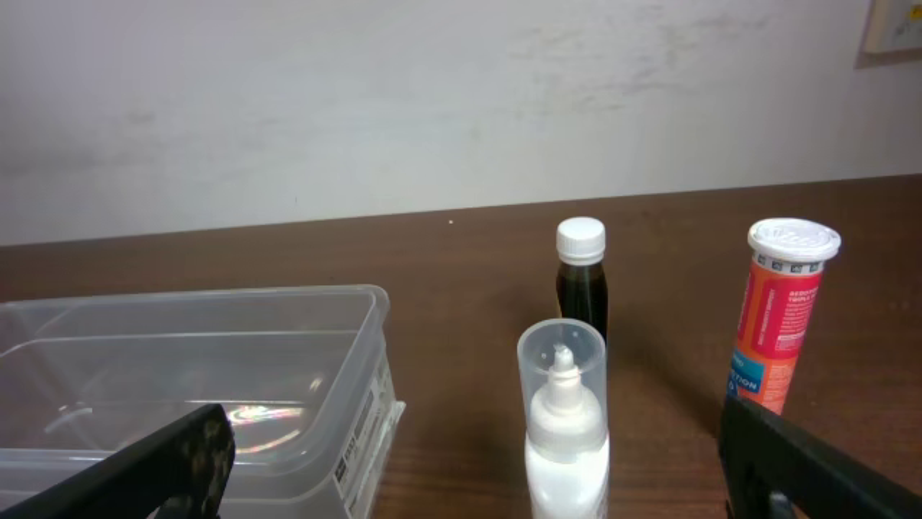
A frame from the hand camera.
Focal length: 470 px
**Suppose the orange tube seen at (778, 317) gets towed away from the white spray bottle seen at (565, 424). Which side of the orange tube seen at (778, 317) is at the back, left or right?**
Left

**If depth is the z coordinate along the optical axis, pointing away from the lens, is the depth of the white spray bottle seen at (565, 424) higher than that of the dark bottle seen at (579, 281)?**
No

**Coming at the orange tube seen at (778, 317) from the side opposite the white spray bottle seen at (565, 424): is that the right or left in the camera image?**
Right

**With y pointing up, when moving the mouse from the white spray bottle seen at (565, 424) to the dark bottle seen at (579, 281), is the vertical offset negative or positive?**
Positive

